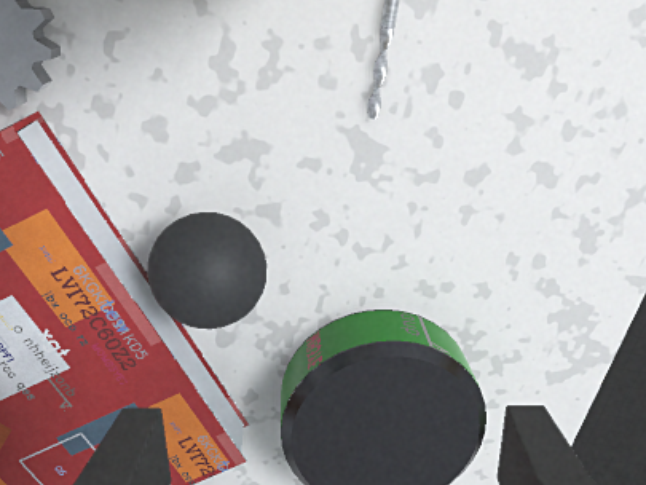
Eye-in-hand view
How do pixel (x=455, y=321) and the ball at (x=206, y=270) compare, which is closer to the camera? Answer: The ball at (x=206, y=270).
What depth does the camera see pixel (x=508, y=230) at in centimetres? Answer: 26.8 cm.
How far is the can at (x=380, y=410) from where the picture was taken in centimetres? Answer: 25.5 cm.
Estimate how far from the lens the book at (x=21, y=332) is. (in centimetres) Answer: 24.4 cm.
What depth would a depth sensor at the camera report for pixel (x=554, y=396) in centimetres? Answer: 30.0 cm.
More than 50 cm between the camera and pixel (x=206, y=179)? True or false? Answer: False.
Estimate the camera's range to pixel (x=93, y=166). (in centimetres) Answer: 24.9 cm.
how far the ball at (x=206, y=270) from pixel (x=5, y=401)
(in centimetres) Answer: 10.3 cm.
